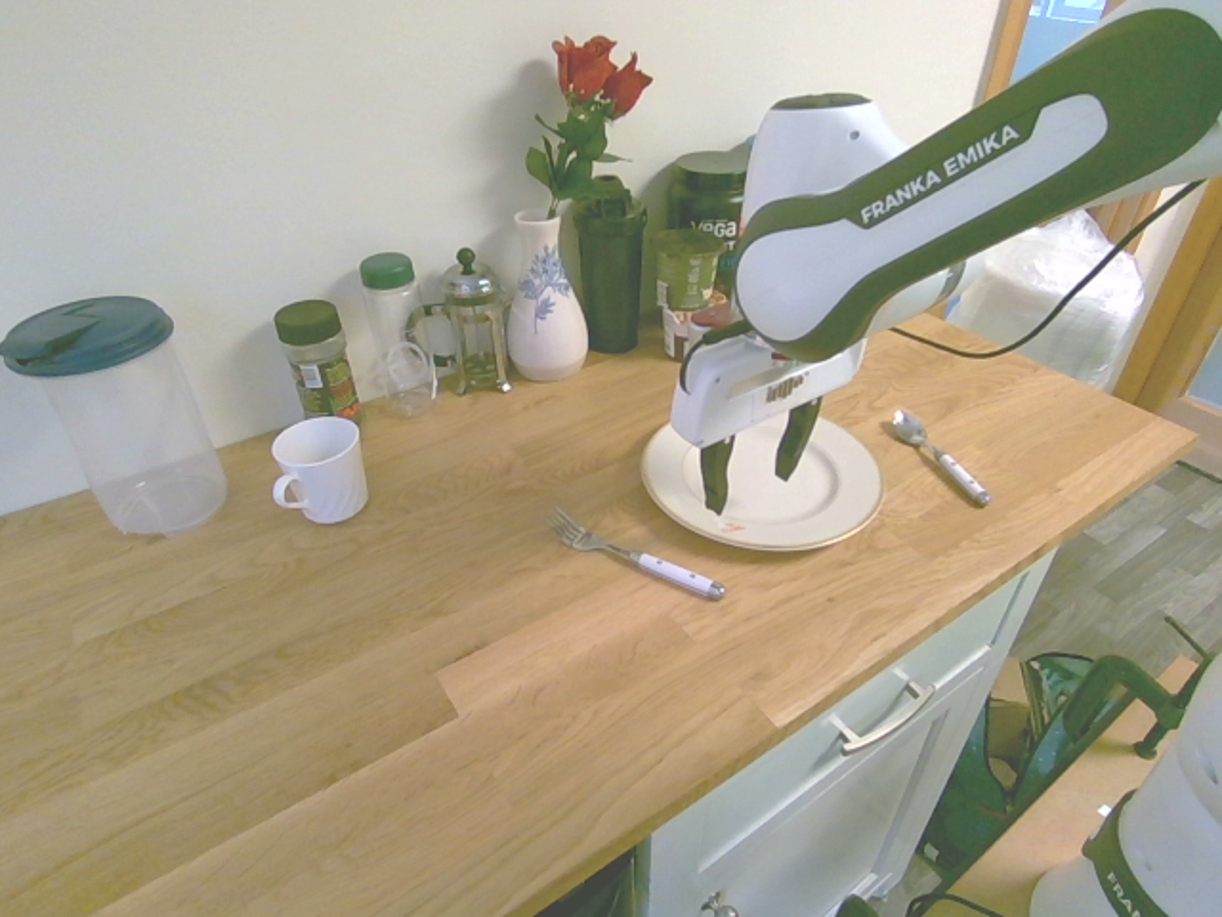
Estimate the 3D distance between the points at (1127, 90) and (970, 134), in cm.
6.1
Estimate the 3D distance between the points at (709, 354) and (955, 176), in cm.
24.4
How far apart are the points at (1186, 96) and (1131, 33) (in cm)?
3.3
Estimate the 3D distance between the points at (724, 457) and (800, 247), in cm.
25.6
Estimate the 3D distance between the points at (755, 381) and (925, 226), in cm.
24.5
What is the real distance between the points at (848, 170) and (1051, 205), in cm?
18.3
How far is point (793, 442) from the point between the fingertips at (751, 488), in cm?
5.9
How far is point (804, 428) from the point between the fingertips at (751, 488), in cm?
7.5
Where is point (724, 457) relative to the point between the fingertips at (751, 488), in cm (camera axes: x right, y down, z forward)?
-3.6, -2.9, -7.2
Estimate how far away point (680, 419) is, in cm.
60.1
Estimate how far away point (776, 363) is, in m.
0.61
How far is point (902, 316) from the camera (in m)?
0.46
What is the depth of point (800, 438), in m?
0.70
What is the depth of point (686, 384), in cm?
58.0
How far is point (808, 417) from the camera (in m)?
0.69
